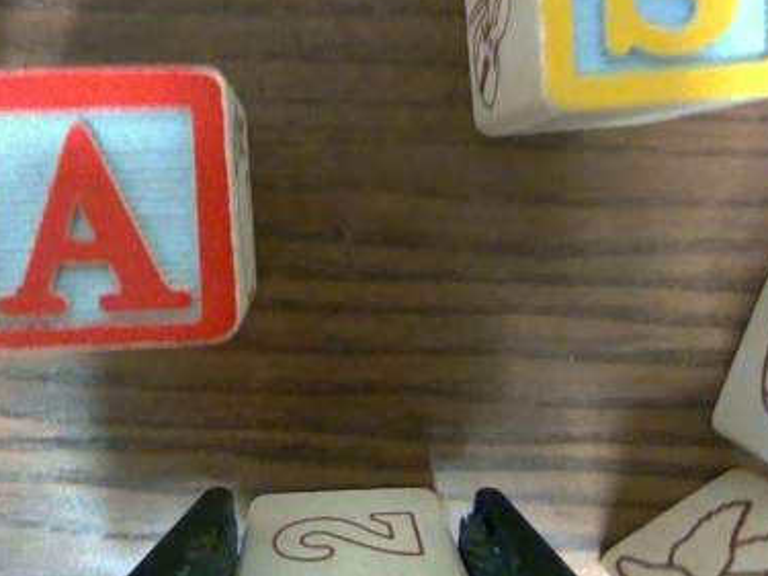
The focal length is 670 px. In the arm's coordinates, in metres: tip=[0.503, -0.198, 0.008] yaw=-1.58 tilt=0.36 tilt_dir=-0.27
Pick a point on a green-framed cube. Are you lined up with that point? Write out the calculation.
Green-framed cube: at (349, 560)
Where the gripper would land: (336, 529)
Offset right in the picture ≈ 0.000 m
Offset up in the picture ≈ 0.003 m
Picture right, in the arm's axes = (cos(yaw), sin(yaw)) = (cos(-1.58), sin(-1.58)) = (-0.009, -1.000)
Picture up, in the arm's axes = (-sin(yaw), cos(yaw)) = (1.000, -0.009)
Move = offset right · picture right + offset up · picture up = 0.000 · (-0.009, -1.000) + 0.003 · (1.000, -0.009) = (0.003, 0.000) m
Target = tip + move = (0.503, -0.198) + (0.003, 0.000) = (0.506, -0.198) m
Distance to move = √(0.003² + 0.000²) = 0.003 m
Lined up (within 0.02 m)? 0.003 < 0.02, so yes
